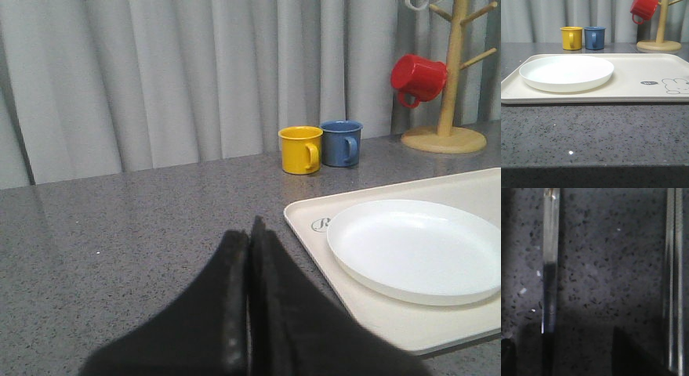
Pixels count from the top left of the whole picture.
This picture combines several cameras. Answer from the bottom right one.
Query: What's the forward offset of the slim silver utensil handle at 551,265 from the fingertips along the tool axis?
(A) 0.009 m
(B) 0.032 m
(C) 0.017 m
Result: B
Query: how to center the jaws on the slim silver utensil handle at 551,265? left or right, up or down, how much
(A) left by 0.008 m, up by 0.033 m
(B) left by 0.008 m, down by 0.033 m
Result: A
